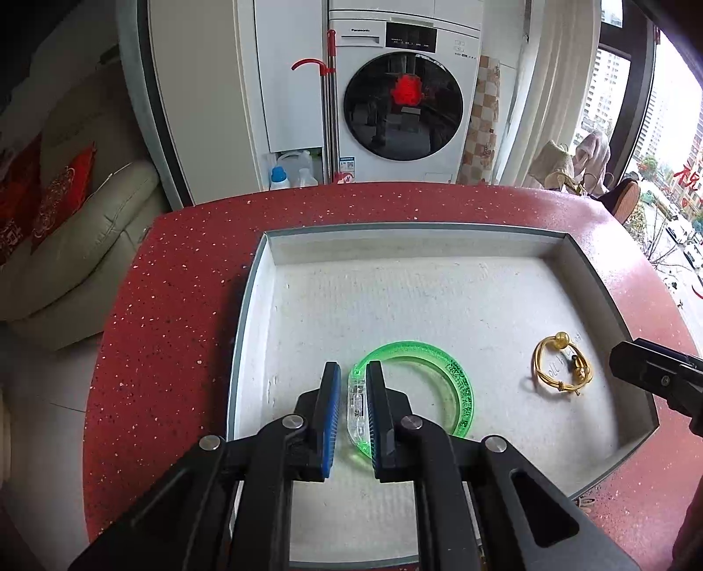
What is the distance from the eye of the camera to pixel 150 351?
17.3 centimetres

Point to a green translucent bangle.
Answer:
[457,374]

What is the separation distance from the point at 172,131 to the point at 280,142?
487 mm

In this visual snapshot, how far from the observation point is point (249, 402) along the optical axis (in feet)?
0.44

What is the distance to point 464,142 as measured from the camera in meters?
1.02

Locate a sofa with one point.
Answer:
(79, 246)

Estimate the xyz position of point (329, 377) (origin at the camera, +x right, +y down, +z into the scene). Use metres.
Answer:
(-0.010, 0.031, 0.107)

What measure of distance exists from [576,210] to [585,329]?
259 millimetres

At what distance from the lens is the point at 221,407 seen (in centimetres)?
15.1

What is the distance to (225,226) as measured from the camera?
10.35 inches

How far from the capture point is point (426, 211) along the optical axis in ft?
0.91

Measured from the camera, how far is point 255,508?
0.04 metres

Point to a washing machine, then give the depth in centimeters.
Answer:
(404, 101), 84.2 centimeters

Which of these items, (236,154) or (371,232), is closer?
(371,232)

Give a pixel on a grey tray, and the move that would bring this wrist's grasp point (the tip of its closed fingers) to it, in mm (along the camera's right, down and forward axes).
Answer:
(259, 281), offset (-64, -47, 45)

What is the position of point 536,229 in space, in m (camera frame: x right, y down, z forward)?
(0.171, -0.067, 0.208)

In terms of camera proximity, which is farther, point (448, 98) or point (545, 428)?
point (448, 98)

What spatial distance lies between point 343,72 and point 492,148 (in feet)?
2.63

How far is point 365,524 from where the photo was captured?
10.9cm

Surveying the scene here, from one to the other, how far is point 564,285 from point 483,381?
15.1 centimetres

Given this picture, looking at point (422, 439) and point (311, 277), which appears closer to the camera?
point (422, 439)
